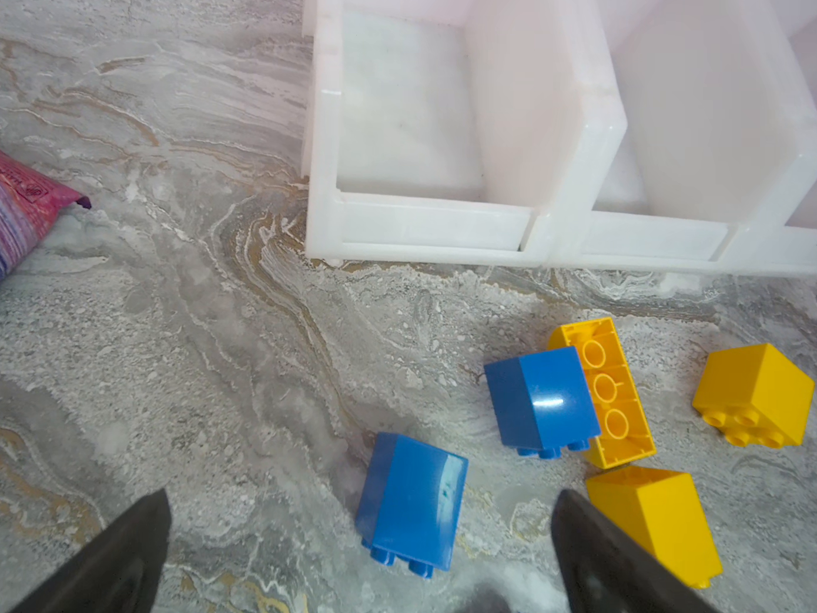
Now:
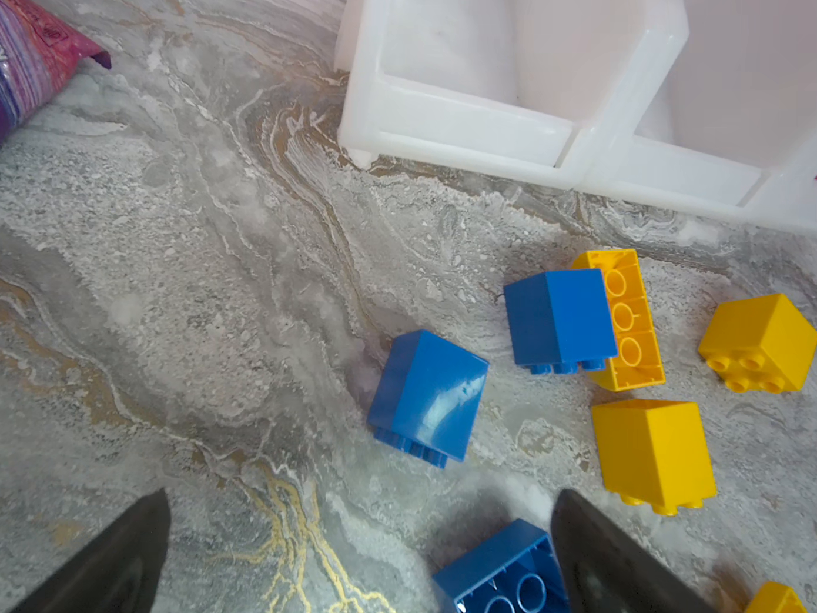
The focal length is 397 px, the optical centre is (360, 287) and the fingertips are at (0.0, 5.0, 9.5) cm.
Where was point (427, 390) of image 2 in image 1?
[407, 497]
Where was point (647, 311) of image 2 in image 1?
[629, 379]
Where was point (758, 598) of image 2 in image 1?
out of view
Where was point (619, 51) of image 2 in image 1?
[565, 144]
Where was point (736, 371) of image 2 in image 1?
[733, 426]
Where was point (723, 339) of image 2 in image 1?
[714, 395]
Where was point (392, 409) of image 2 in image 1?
[376, 516]
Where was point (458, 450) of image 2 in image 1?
[442, 558]
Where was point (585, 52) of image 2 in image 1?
[536, 140]
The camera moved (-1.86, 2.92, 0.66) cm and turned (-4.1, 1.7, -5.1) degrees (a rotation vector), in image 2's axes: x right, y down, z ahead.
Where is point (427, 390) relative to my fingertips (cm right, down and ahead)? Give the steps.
Same point in image 1: (407, 497)
Lens distortion: small, but non-square pixels can throw off triangulation
Depth ≈ 15.2 cm
Right of the camera ≈ 2.6 cm
Down from the camera ≈ 3.7 cm
From the fingertips = (right, down, depth) - fingertips = (2.6, 3.7, 15.2) - (0.0, 5.0, 9.5) = (2.6, -1.3, 5.7) cm
Between the fingers? no
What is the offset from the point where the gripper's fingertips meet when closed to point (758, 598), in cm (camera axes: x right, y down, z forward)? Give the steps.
Same point in image 1: out of view, so can't triangulate
Depth ≈ 19.8 cm
Right of the camera ≈ 20.0 cm
Down from the camera ≈ 14.6 cm
From the fingertips = (right, down, depth) - fingertips = (20.0, 14.6, 19.8) - (0.0, 5.0, 9.5) = (20.0, 9.6, 10.3) cm
Between the fingers? no
